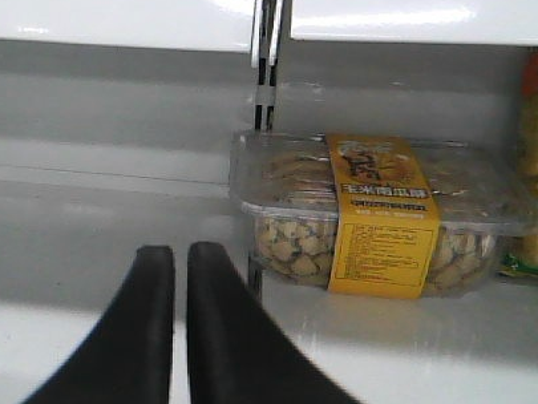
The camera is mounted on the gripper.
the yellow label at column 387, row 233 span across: 0.073 meters.
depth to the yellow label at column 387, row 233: 0.500 meters.
